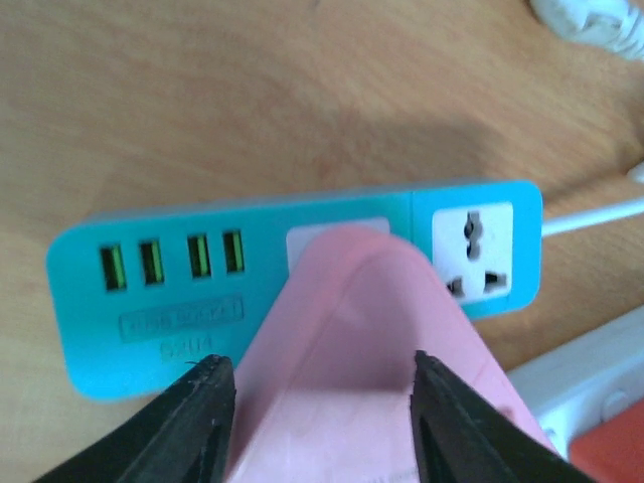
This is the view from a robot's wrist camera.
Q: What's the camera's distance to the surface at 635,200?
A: About 0.174 m
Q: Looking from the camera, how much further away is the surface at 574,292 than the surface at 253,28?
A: About 0.066 m
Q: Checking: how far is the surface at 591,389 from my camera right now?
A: About 0.167 m
